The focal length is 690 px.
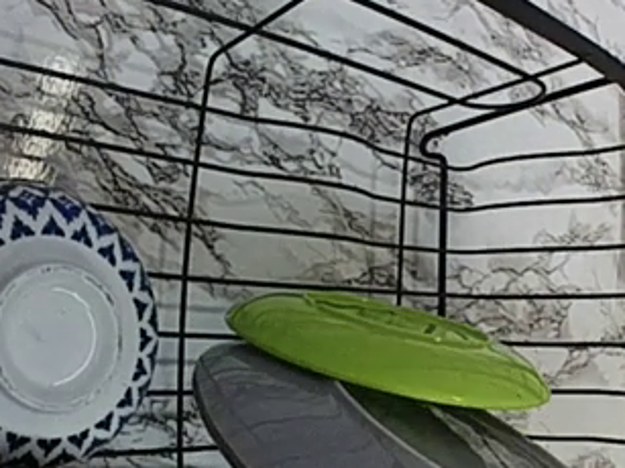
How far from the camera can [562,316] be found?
1.731ft

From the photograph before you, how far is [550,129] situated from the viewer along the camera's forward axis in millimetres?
536

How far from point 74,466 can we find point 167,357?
6.9cm

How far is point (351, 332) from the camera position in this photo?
0.250 metres

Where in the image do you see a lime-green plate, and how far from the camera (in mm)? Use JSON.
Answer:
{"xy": [379, 346], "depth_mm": 245}

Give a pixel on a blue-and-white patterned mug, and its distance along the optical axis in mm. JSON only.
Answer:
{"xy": [25, 318], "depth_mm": 211}

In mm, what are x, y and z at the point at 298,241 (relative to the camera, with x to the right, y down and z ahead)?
(-8, 4, 375)

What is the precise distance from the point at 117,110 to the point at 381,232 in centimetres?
17.6

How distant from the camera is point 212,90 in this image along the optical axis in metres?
0.348

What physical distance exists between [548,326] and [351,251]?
0.210 m

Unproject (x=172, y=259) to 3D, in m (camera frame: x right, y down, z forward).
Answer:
(-0.068, 0.012, 0.328)

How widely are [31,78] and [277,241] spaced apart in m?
0.153

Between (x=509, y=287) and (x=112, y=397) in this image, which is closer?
(x=112, y=397)

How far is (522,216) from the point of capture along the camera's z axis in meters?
0.502

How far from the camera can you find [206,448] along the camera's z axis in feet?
1.080

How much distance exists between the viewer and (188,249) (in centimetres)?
33.2

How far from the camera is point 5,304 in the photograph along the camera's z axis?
8.13 inches

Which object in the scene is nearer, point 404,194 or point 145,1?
point 145,1
